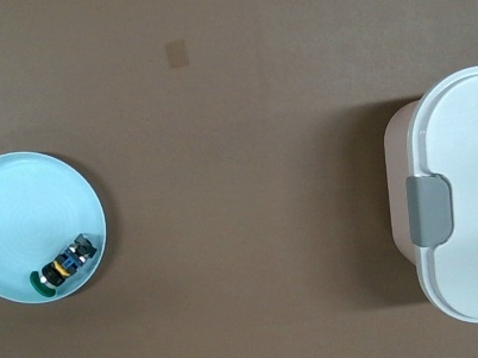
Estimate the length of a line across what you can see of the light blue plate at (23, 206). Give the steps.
Actual span ≈ 18.3 cm
Opposite edges: (28, 152), (28, 302)
Span in pixels = 302 − 152 = 150 px
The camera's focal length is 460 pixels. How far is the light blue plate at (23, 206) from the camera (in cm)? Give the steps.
Depth = focal length × actual span / span in pixels = 460 × 18.3 / 150 = 56.1 cm
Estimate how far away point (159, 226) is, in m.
0.570
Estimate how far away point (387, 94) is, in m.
0.549
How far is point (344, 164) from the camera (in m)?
0.561
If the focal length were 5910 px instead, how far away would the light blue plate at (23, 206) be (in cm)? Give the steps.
Depth = focal length × actual span / span in pixels = 5910 × 18.3 / 150 = 721.0 cm
